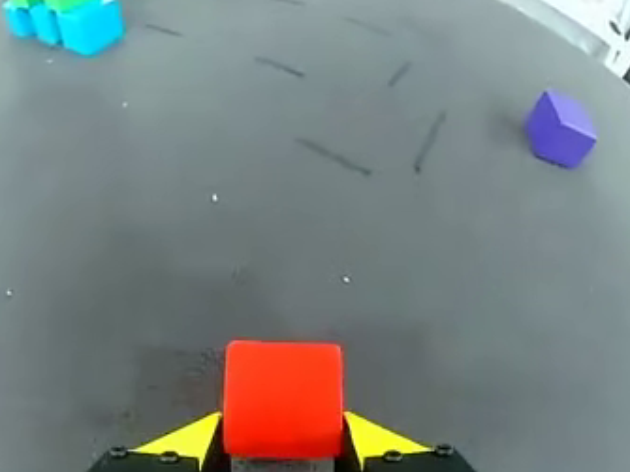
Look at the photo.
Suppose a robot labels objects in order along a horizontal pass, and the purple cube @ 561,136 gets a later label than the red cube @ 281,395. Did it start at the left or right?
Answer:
left
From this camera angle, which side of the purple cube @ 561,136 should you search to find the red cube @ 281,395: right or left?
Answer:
left
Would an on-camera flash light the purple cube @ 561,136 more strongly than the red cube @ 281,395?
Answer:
no
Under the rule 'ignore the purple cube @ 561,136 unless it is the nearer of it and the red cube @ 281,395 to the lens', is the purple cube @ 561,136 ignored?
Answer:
yes
